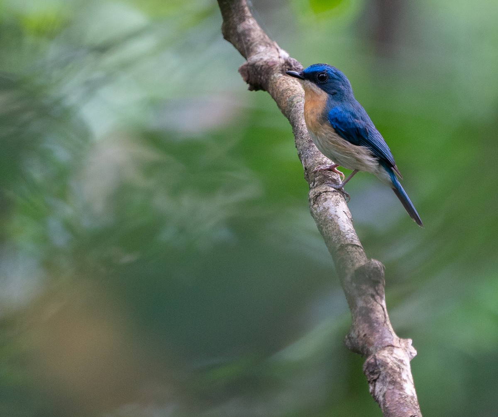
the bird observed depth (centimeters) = 48
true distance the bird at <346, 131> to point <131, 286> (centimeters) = 25
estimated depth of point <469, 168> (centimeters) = 32
